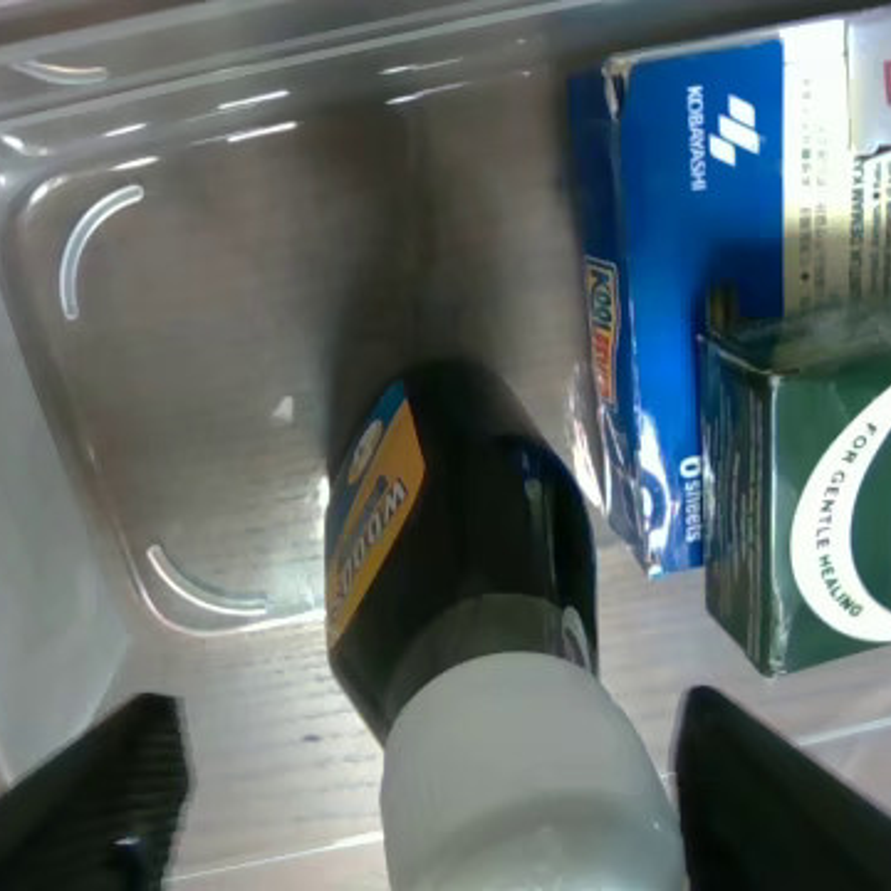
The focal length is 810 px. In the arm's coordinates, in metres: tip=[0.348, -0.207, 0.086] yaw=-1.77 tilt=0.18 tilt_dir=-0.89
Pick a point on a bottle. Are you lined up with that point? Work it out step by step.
Bottle: pixel (528, 805)
Going straight down, the gripper lands at: (360, 463)
Offset right in the image ~ 0.009 m
Offset up in the image ~ 0.008 m (measured in the arm's xy plane; from this camera angle, the point appears below the landing spot)
Image right, in the arm's axes = (cos(yaw), sin(yaw)) = (cos(-1.77), sin(-1.77)) = (-0.198, -0.980)
Image up, in the arm's axes = (-sin(yaw), cos(yaw)) = (0.980, -0.198)
Move = offset right * image right + offset up * image up = 0.009 * (-0.198, -0.980) + 0.008 * (0.980, -0.198) = (0.006, -0.010) m
Goal = tip + move = (0.348, -0.207) + (0.006, -0.010) = (0.354, -0.217) m
Distance to move = sqrt(0.006**2 + (-0.010)**2) = 0.012 m
Lined up (within 0.02 m)? 0.012 < 0.02, so yes
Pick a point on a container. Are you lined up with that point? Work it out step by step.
Container: pixel (21, 233)
Going straight down, the gripper lands at: (360, 463)
Offset right in the image ~ -0.069 m
Offset up in the image ~ 0.051 m
Image right, in the arm's axes = (cos(yaw), sin(yaw)) = (cos(-1.77), sin(-1.77)) = (-0.198, -0.980)
Image up, in the arm's axes = (-sin(yaw), cos(yaw)) = (0.980, -0.198)
Move = offset right * image right + offset up * image up = -0.069 * (-0.198, -0.980) + 0.051 * (0.980, -0.198) = (0.064, 0.058) m
Goal = tip + move = (0.348, -0.207) + (0.064, 0.058) = (0.412, -0.149) m
Distance to move = sqrt(0.064**2 + 0.058**2) = 0.086 m
Lined up (within 0.02 m)? 0.086 >= 0.02, so no
